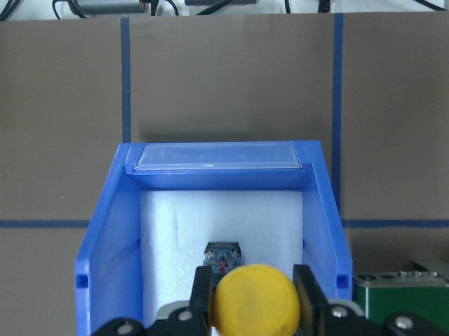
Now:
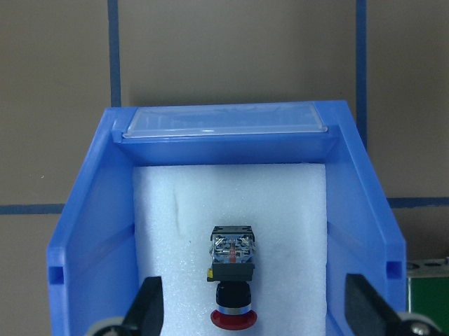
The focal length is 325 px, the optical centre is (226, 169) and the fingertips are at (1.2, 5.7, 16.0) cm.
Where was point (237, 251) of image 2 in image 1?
[226, 262]
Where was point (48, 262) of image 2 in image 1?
[76, 271]
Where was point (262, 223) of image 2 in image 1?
[248, 240]
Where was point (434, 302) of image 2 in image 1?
[387, 308]
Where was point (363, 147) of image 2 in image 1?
[328, 180]
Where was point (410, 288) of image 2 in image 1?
[367, 296]
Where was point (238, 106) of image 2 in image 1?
[230, 144]
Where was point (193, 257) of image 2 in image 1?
[189, 267]
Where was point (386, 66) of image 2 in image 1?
[358, 108]
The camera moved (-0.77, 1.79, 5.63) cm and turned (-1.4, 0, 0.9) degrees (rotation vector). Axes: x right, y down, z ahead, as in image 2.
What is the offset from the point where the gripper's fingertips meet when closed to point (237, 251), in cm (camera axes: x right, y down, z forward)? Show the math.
In image 1: (226, 262)
Lens distortion: small
Without the rotation = (226, 262) rotated by (1.4, 0, -0.9) degrees = (227, 253)
Parallax in x = 227 - 237 = -10 px
Pixels from centre = 227 - 226 = 1 px
Depth = (focal length * move right - pixels from centre * move ahead) / parallax = (325 * (-0.77) - 1 * 5.63) / (-10) = (-250.25 - 5.63) / (-10) = -255.88 / (-10) = 25.6 cm
Right of the camera = (x - centre x) * depth / focal length = (237 - 226) * 25.6 / 325 = 0.9 cm
Down from the camera = (y - centre y) * depth / focal length = (251 - 169) * 25.6 / 325 = 6.5 cm
From the fingertips = (right, down, depth) - fingertips = (0.9, 6.5, 25.6) - (1.2, 5.7, 16.0) = (-0.3, 0.8, 9.6) cm
Would closing now pinch that exact spot? no
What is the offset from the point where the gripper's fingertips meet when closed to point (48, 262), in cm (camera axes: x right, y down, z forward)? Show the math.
In image 1: (76, 271)
Lens distortion: small
Without the rotation = (76, 271) rotated by (1.4, 0, -0.9) degrees = (79, 265)
Parallax in x = 79 - 48 = 31 px
Pixels from centre = 79 - 226 = -147 px
Depth = (focal length * move right - pixels from centre * move ahead) / parallax = (325 * (-0.77) - (-147) * 5.63) / 31 = (-250.25 - (-827.61)) / 31 = 577.36 / 31 = 18.6 cm
Right of the camera = (x - centre x) * depth / focal length = (48 - 226) * 18.6 / 325 = -10.2 cm
Down from the camera = (y - centre y) * depth / focal length = (262 - 169) * 18.6 / 325 = 5.3 cm
From the fingertips = (right, down, depth) - fingertips = (-10.2, 5.3, 18.6) - (1.2, 5.7, 16.0) = (-11.4, -0.4, 2.6) cm
Would closing now pinch that exact spot? no
